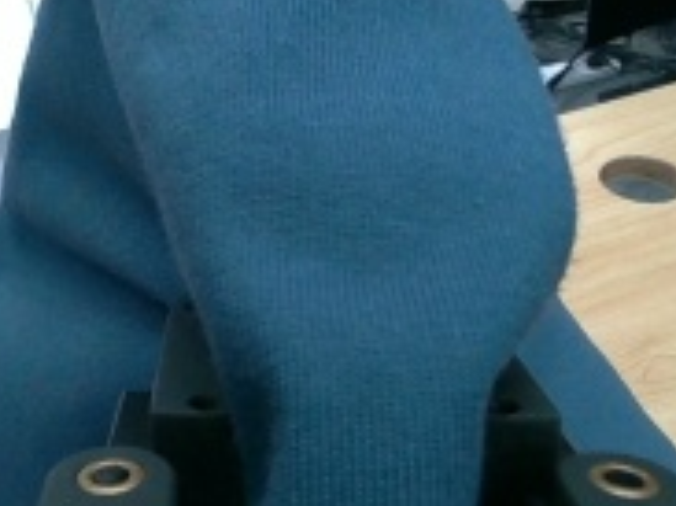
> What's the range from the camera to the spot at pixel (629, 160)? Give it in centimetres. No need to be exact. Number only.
52
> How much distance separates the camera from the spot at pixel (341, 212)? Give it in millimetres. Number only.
79
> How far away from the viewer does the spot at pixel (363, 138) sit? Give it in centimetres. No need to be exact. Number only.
8
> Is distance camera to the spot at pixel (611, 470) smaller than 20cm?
Yes
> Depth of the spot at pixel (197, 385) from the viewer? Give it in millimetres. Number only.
83
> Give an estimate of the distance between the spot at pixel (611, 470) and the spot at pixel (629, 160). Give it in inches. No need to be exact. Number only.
19
